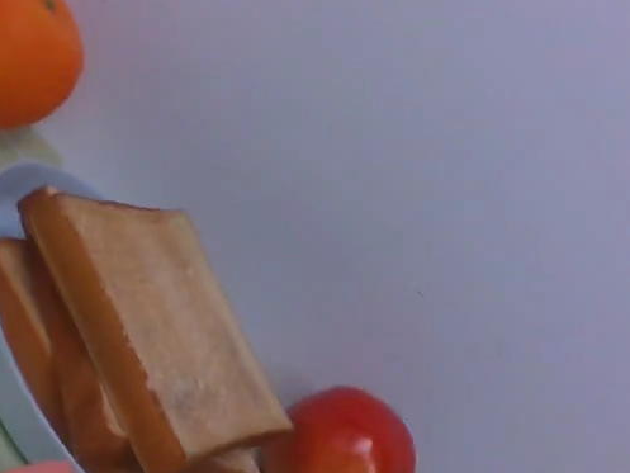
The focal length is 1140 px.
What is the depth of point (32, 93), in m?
0.49
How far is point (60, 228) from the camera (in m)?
0.43
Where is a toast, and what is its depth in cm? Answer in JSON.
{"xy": [155, 320], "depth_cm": 44.7}
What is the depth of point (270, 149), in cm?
58.1
